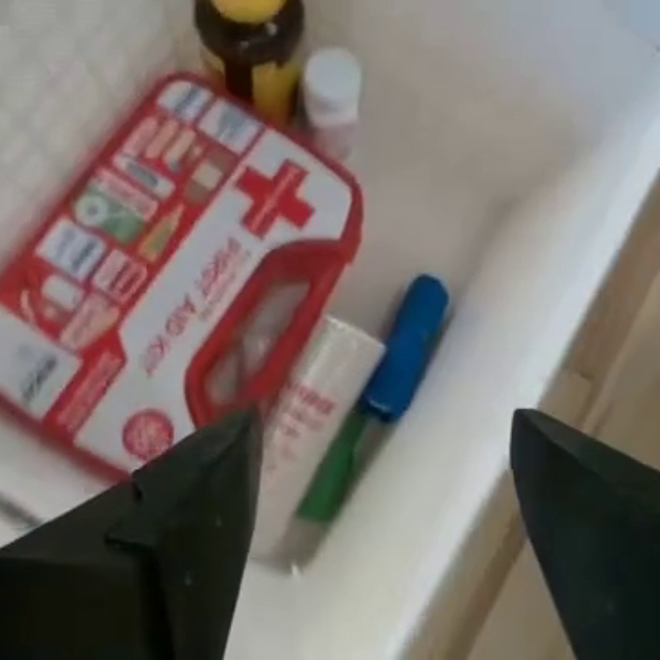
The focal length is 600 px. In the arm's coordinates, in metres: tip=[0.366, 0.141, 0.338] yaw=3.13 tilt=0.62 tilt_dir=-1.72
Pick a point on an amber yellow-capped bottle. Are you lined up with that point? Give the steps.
Amber yellow-capped bottle: pixel (250, 33)
Going straight down, the gripper lands at: (316, 480)
Offset right in the picture ≈ -0.047 m
Offset up in the picture ≈ 0.260 m
Picture right, in the arm's axes = (cos(yaw), sin(yaw)) = (cos(3.13), sin(3.13)) = (-1.000, 0.012)
Picture up, in the arm's axes = (-sin(yaw), cos(yaw)) = (-0.012, -1.000)
Move = offset right × picture right + offset up × picture up = -0.047 × (-1.000, 0.012) + 0.260 × (-0.012, -1.000) = (0.044, -0.261) m
Target = tip + move = (0.366, 0.141) + (0.044, -0.261) = (0.410, -0.120) m
Distance to move = √(0.044² + (-0.261)²) = 0.265 m
Lined up (within 0.02 m)? 0.265 ≥ 0.02, so no
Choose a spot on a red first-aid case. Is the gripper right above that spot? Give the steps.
Red first-aid case: pixel (156, 275)
Going straight down, the gripper lands at: (316, 480)
Offset right in the picture ≈ -0.098 m
Offset up in the picture ≈ 0.116 m
Picture right, in the arm's axes = (cos(yaw), sin(yaw)) = (cos(3.13), sin(3.13)) = (-1.000, 0.012)
Picture up, in the arm's axes = (-sin(yaw), cos(yaw)) = (-0.012, -1.000)
Move = offset right × picture right + offset up × picture up = -0.098 × (-1.000, 0.012) + 0.116 × (-0.012, -1.000) = (0.097, -0.117) m
Target = tip + move = (0.366, 0.141) + (0.097, -0.117) = (0.463, 0.024) m
Distance to move = √(0.097² + (-0.117)²) = 0.152 m
Lined up (within 0.02 m)? 0.152 ≥ 0.02, so no
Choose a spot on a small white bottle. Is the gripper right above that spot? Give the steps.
Small white bottle: pixel (332, 83)
Going straight down, the gripper lands at: (316, 480)
Offset right in the picture ≈ 0.005 m
Offset up in the picture ≈ 0.252 m
Picture right, in the arm's axes = (cos(yaw), sin(yaw)) = (cos(3.13), sin(3.13)) = (-1.000, 0.012)
Picture up, in the arm's axes = (-sin(yaw), cos(yaw)) = (-0.012, -1.000)
Move = offset right × picture right + offset up × picture up = 0.005 × (-1.000, 0.012) + 0.252 × (-0.012, -1.000) = (-0.008, -0.252) m
Target = tip + move = (0.366, 0.141) + (-0.008, -0.252) = (0.358, -0.111) m
Distance to move = √((-0.008)² + (-0.252)²) = 0.252 m
Lined up (within 0.02 m)? 0.252 ≥ 0.02, so no
